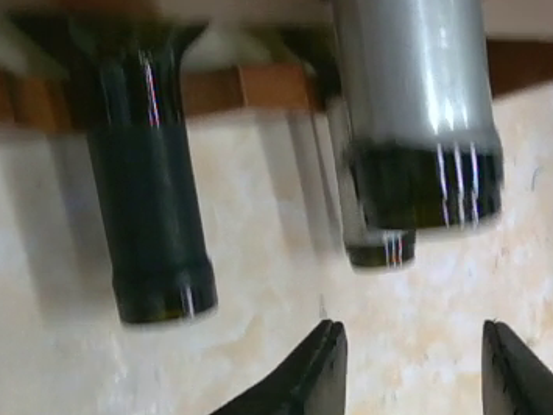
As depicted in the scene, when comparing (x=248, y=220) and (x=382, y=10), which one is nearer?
(x=382, y=10)

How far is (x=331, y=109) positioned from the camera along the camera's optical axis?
0.265 metres

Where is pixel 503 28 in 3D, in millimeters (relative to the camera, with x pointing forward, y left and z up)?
(179, -62, 49)

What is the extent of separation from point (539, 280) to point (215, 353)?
22.2 cm

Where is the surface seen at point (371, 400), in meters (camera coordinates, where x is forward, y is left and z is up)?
(0.096, -0.014, -0.028)

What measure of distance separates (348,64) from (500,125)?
0.288 metres

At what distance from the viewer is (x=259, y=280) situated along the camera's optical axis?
10.64 inches

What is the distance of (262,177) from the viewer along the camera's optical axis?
0.913 ft

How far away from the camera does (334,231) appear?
29.6 cm

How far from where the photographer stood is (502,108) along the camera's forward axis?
384 millimetres

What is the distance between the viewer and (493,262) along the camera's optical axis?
35.8cm

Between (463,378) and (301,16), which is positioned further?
(301,16)

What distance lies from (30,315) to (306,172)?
0.398 ft

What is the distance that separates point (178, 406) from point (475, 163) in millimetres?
165

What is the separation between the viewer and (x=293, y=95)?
0.799 feet

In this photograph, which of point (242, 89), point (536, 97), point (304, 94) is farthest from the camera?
point (536, 97)

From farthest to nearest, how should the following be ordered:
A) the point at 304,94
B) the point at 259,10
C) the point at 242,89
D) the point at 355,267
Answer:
the point at 355,267 → the point at 304,94 → the point at 242,89 → the point at 259,10

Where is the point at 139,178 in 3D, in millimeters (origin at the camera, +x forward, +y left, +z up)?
(203, 38, 8)

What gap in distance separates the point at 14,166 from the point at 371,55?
14.6 cm

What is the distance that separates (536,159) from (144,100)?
0.277 m

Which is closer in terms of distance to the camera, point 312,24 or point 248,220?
point 312,24

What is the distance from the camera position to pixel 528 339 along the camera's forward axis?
14.53 inches

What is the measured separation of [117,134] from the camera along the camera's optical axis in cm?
20.2
